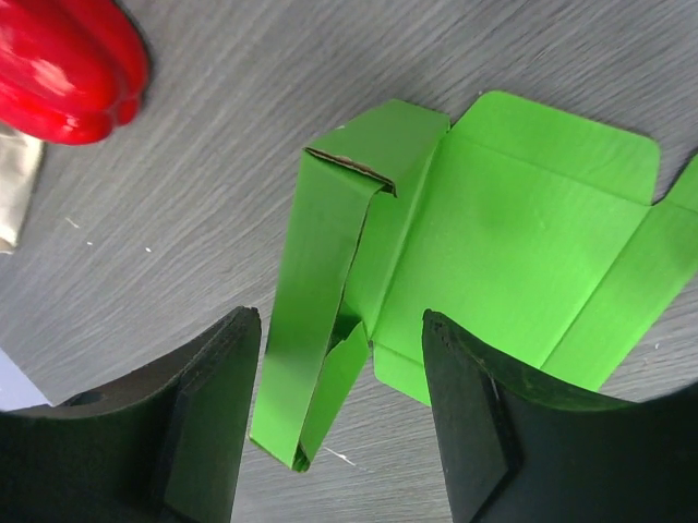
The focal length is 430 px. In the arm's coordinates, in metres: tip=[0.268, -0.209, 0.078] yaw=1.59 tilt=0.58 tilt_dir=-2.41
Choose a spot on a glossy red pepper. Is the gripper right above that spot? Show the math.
Glossy red pepper: at (73, 59)
Where the gripper would land: (340, 316)
Offset right in the picture ≈ -0.124 m
Offset up in the picture ≈ 0.080 m
Picture right, in the arm's axes = (cos(yaw), sin(yaw)) = (cos(1.59), sin(1.59)) = (-0.019, 1.000)
Picture up, in the arm's axes = (-sin(yaw), cos(yaw)) = (-1.000, -0.019)
Move = offset right × picture right + offset up × picture up = -0.124 × (-0.019, 1.000) + 0.080 × (-1.000, -0.019) = (-0.078, -0.126) m
Goal = tip + move = (0.268, -0.209) + (-0.078, -0.126) = (0.190, -0.335) m
Distance to move = √((-0.078)² + (-0.126)²) = 0.148 m
Lined up (within 0.02 m)? 0.148 ≥ 0.02, so no
